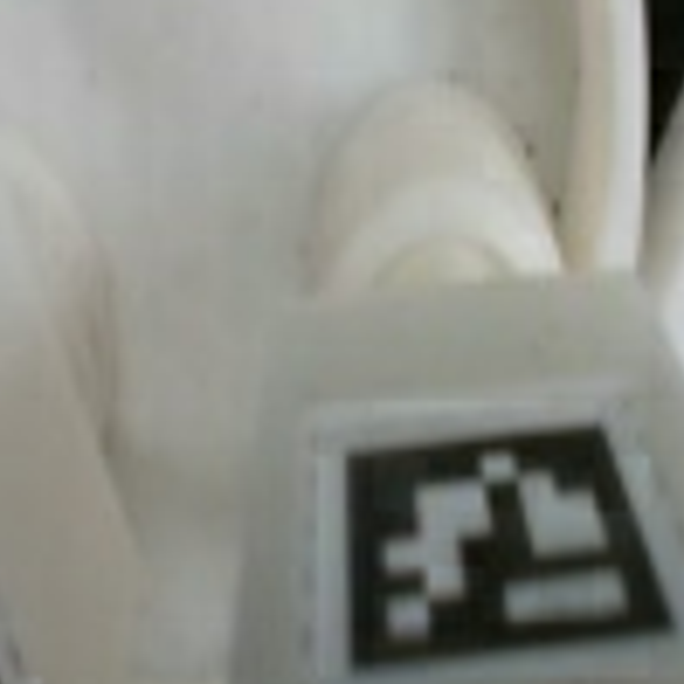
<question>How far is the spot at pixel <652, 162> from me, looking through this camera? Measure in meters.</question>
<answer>0.144 m or so.</answer>
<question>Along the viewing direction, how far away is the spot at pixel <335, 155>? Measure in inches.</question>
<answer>It's roughly 5.5 in from the lens.</answer>
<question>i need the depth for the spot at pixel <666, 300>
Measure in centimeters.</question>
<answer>Roughly 12.0 cm from the viewpoint.</answer>
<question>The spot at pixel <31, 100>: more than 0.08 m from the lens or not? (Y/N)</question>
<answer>Y.</answer>
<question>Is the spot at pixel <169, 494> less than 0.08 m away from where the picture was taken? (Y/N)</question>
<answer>N.</answer>
